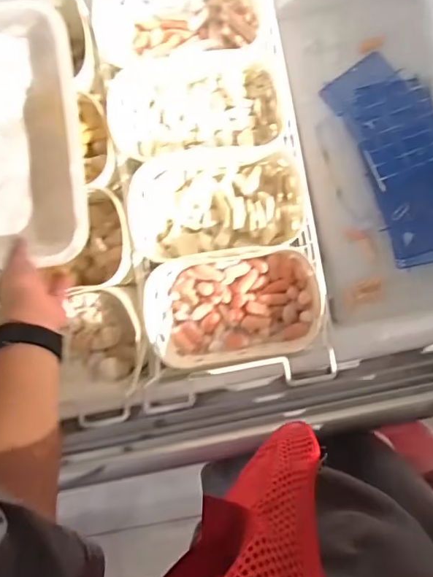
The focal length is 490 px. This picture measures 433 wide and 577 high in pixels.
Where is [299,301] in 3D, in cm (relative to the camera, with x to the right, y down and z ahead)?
(13.5, 1.9, 78.5)

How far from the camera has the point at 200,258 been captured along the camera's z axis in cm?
78.2

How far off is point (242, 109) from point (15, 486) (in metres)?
0.616

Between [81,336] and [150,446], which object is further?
[81,336]

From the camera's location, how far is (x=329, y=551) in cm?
40.0

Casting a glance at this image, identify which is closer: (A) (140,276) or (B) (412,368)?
(B) (412,368)

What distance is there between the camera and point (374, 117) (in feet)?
3.115

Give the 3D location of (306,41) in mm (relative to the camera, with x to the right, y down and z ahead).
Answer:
(179, -494, 929)

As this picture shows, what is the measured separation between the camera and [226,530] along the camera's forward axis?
1.254ft

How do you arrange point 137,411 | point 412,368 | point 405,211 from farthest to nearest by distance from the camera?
point 405,211 > point 137,411 > point 412,368

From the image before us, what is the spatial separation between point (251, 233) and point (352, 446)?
1.119ft

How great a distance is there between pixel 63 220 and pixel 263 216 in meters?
0.316

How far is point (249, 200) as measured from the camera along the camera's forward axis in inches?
30.62

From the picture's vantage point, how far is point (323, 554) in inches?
15.65

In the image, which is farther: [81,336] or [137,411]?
[81,336]

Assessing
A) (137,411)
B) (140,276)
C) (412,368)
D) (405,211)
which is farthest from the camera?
(405,211)

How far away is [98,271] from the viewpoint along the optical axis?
0.907m

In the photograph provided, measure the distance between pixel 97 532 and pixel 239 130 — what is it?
49.91 inches

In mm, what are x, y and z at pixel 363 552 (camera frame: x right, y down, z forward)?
(117, 205, 393)

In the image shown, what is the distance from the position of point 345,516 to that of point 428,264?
61.0 cm

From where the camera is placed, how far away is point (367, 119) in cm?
95.4

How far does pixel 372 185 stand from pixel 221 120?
332 millimetres

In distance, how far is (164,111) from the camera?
0.796m
